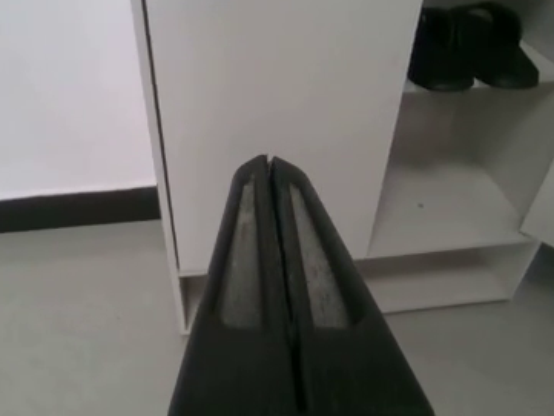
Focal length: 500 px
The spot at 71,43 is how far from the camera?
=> ~27.5 in.
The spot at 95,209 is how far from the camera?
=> ~34.2 in.
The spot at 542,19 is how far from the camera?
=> ~26.0 in.
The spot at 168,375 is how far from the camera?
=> ~27.7 in.
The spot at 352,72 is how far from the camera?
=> ~20.6 in.
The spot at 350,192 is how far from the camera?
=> ~24.9 in.
